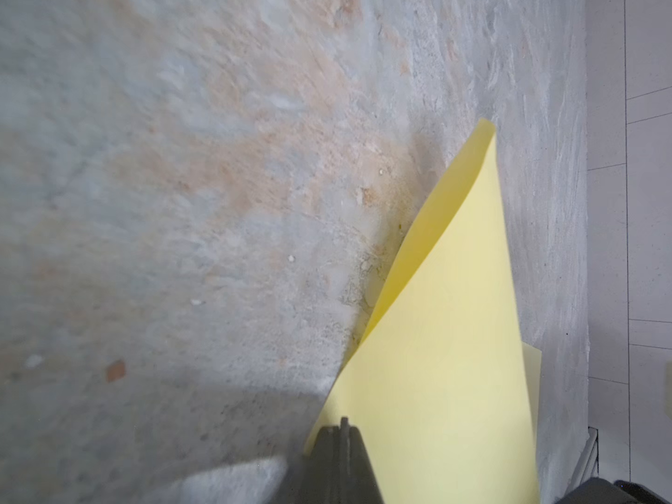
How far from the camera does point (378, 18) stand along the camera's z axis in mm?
104

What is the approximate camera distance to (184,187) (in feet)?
0.203

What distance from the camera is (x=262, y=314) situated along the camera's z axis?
7.3 centimetres

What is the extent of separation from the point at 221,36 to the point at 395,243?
7.4 cm

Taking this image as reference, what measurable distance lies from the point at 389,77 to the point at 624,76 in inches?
24.96

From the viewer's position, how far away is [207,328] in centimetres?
6.4

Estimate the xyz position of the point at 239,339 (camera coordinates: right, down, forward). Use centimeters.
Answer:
(-2.1, 1.8, 6.9)

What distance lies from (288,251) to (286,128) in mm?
28

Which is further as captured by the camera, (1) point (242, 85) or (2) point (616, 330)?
(2) point (616, 330)

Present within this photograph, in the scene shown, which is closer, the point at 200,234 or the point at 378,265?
the point at 200,234

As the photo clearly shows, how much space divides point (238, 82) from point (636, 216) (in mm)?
648

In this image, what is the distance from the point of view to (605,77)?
51.0 cm

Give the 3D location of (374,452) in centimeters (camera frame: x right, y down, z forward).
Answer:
(1.1, 5.4, 8.9)

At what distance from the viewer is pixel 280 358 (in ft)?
0.248

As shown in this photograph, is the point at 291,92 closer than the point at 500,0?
Yes

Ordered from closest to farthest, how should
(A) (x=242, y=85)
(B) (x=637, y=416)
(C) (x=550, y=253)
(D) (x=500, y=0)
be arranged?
(A) (x=242, y=85), (D) (x=500, y=0), (C) (x=550, y=253), (B) (x=637, y=416)

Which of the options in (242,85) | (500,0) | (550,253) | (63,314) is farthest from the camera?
(550,253)

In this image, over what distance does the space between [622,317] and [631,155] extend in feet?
0.803

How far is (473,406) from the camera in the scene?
0.118 m

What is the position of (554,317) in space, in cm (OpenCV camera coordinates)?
(22.3, 6.3, 31.2)

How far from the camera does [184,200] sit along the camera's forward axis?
62 mm

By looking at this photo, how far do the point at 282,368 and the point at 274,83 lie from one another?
2.53 inches

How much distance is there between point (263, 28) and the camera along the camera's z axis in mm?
74
